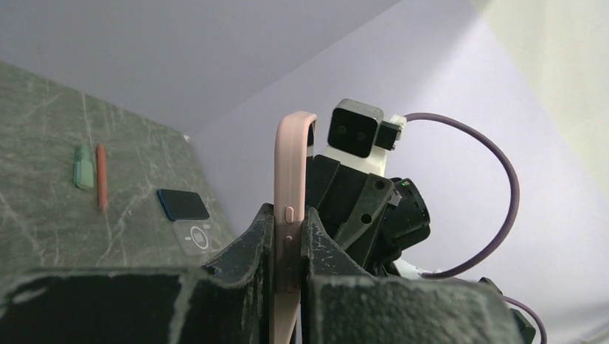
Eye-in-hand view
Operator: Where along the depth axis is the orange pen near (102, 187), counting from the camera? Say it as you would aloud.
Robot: Forty-nine centimetres.
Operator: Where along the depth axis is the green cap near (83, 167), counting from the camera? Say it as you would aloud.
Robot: Forty-seven centimetres.
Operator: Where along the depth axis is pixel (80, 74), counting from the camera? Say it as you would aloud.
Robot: Fifty-six centimetres.
